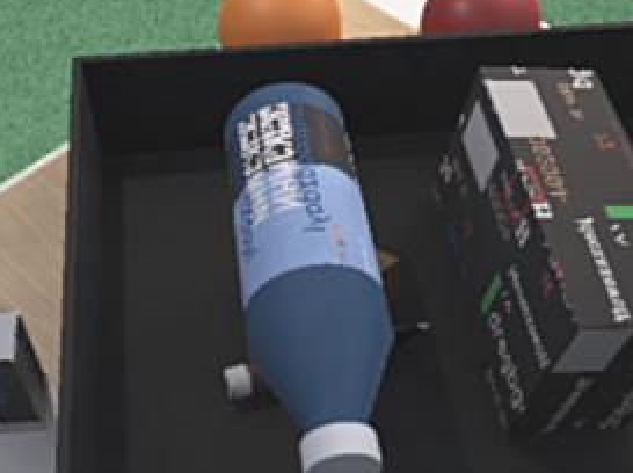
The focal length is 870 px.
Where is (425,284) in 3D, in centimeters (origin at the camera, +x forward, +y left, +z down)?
(48.6, -6.0, 2.7)

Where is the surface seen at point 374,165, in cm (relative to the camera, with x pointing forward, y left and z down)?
(54.4, -3.6, -4.3)

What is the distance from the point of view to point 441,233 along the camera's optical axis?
0.511 m

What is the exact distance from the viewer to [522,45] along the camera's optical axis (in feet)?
1.713

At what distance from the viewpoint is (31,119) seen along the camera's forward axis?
1.663m

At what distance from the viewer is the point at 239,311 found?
46.9 cm

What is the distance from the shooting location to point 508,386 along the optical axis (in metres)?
0.416

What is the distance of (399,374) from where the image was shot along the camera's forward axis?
448 millimetres

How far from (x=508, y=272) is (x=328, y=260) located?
10.5 centimetres

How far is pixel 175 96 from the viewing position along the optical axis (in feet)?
1.683

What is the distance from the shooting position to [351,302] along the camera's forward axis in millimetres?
349

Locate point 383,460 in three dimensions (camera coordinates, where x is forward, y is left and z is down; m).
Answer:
(0.416, -0.033, 0.108)

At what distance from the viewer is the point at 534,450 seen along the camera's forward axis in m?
0.423
